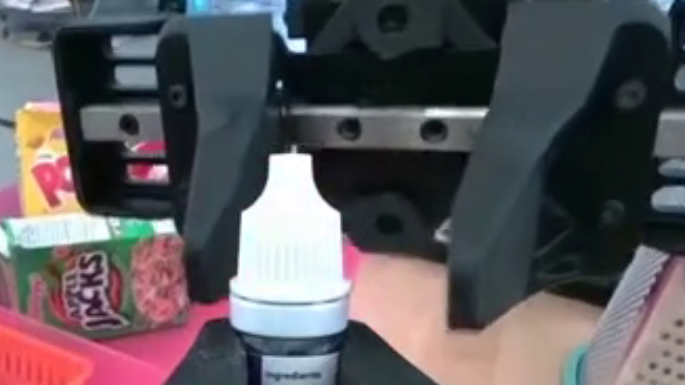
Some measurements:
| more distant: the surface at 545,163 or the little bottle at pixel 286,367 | surface at 545,163 |
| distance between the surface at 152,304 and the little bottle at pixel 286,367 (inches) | 14.2 |
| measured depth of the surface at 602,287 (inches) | 22.1 |
